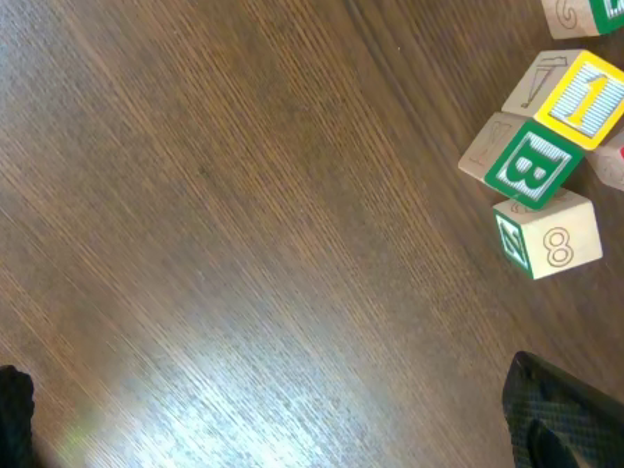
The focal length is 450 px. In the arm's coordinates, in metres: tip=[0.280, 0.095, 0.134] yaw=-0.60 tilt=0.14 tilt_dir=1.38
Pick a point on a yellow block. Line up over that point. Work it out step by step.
Yellow block: at (592, 96)
Where the gripper would land: (268, 205)
Gap right in the picture ≈ 0.128 m
Gap up in the picture ≈ 0.057 m
Picture right, in the arm's axes = (cos(yaw), sin(yaw)) = (cos(-0.60), sin(-0.60)) = (0.825, -0.565)
Picture up, in the arm's axes = (-sin(yaw), cos(yaw)) = (0.565, 0.825)
Move = gap right × picture right + gap up × picture up = 0.128 × (0.825, -0.565) + 0.057 × (0.565, 0.825) = (0.138, -0.025) m
New position = tip + move = (0.280, 0.095) + (0.138, -0.025) = (0.418, 0.070) m
Distance to move = √(0.138² + (-0.025)²) = 0.140 m
Lined up to begin with (within 0.02 m)? 0.140 ≥ 0.02, so no
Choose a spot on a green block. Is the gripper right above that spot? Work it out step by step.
Green block: at (536, 163)
Where the gripper would land: (268, 205)
Gap right in the picture ≈ 0.113 m
Gap up in the picture ≈ 0.030 m
Picture right, in the arm's axes = (cos(yaw), sin(yaw)) = (cos(-0.60), sin(-0.60)) = (0.825, -0.565)
Picture up, in the arm's axes = (-sin(yaw), cos(yaw)) = (0.565, 0.825)
Move = gap right × picture right + gap up × picture up = 0.113 × (0.825, -0.565) + 0.030 × (0.565, 0.825) = (0.110, -0.039) m
New position = tip + move = (0.280, 0.095) + (0.110, -0.039) = (0.390, 0.056) m
Distance to move = √(0.110² + (-0.039)²) = 0.117 m
Lined up (within 0.02 m)? 0.117 ≥ 0.02, so no
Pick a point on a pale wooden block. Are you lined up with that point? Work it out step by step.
Pale wooden block: at (549, 236)
Where the gripper would land: (268, 205)
Gap right in the picture ≈ 0.125 m
Gap up in the picture ≈ -0.002 m
Picture right, in the arm's axes = (cos(yaw), sin(yaw)) = (cos(-0.60), sin(-0.60)) = (0.825, -0.565)
Picture up, in the arm's axes = (-sin(yaw), cos(yaw)) = (0.565, 0.825)
Move = gap right × picture right + gap up × picture up = 0.125 × (0.825, -0.565) + (-0.002) × (0.565, 0.825) = (0.102, -0.072) m
New position = tip + move = (0.280, 0.095) + (0.102, -0.072) = (0.382, 0.023) m
Distance to move = √(0.102² + (-0.072)²) = 0.125 m
Lined up (within 0.02 m)? 0.125 ≥ 0.02, so no
